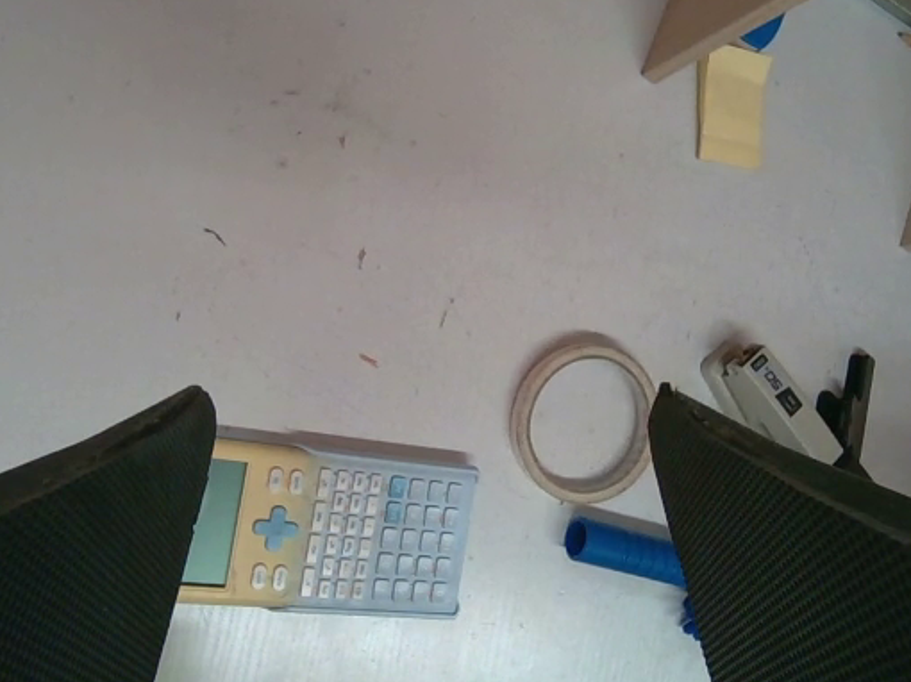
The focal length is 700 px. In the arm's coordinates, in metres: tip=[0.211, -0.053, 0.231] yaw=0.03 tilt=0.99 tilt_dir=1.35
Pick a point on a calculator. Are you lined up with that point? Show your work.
Calculator: pixel (304, 529)
Where the gripper would land if lowered straight down: (276, 381)
Error right in the picture ≈ 0.013 m
Error up in the picture ≈ -0.072 m
Picture right, in the arm's axes = (cos(yaw), sin(yaw)) = (cos(0.03), sin(0.03)) = (1.000, 0.030)
Picture up, in the arm's axes = (-sin(yaw), cos(yaw)) = (-0.030, 1.000)
Move = error right × picture right + error up × picture up = 0.013 × (1.000, 0.030) + (-0.072) × (-0.030, 1.000) = (0.015, -0.072) m
Target = tip + move = (0.211, -0.053) + (0.015, -0.072) = (0.226, -0.125) m
Distance to move = √(0.015² + (-0.072)²) = 0.074 m
Lined up (within 0.02 m)? 0.074 ≥ 0.02, so no
